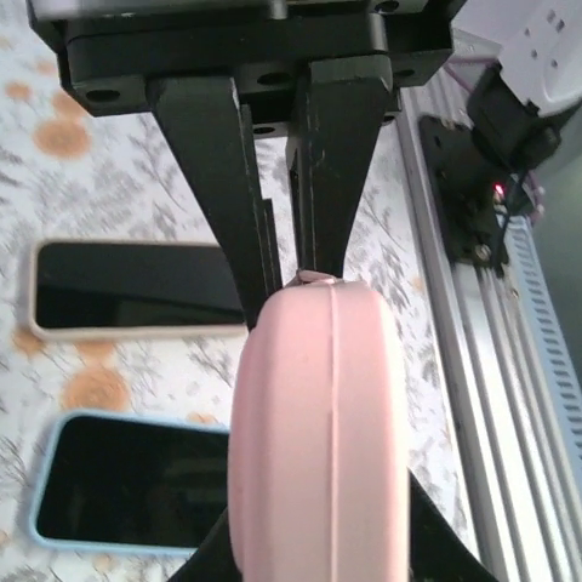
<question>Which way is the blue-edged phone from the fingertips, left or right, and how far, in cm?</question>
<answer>left by 11.2 cm</answer>
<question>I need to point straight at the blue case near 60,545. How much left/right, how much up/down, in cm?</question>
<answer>left by 14.0 cm, then down by 16.8 cm</answer>
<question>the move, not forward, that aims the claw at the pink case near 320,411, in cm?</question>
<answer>left by 0.1 cm, then up by 3.1 cm</answer>
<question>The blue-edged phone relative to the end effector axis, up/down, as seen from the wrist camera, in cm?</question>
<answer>down by 15.9 cm</answer>
